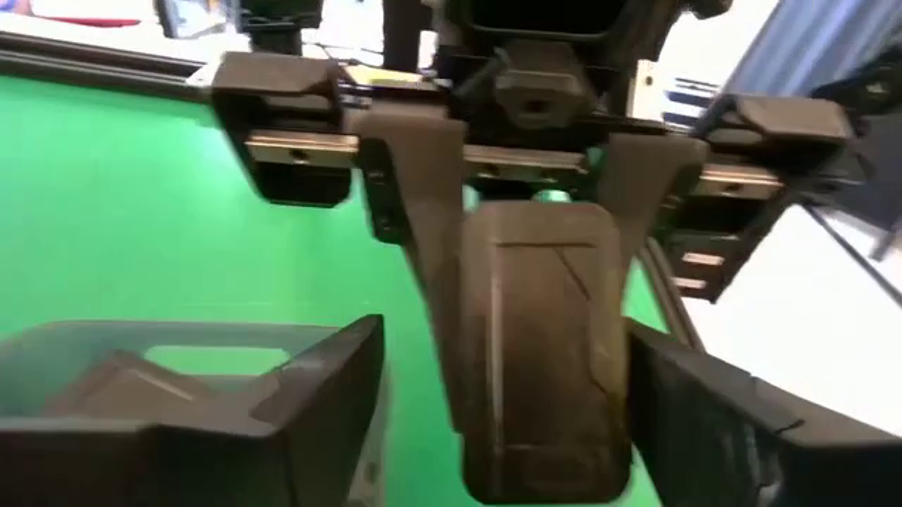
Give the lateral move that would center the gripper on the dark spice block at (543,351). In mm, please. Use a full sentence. The side offset from the fingertips to the dark spice block at (543,351) works out to 7 mm right.
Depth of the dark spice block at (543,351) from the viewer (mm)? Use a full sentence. From the viewpoint of this photo, the dark spice block at (543,351) is 87 mm away.
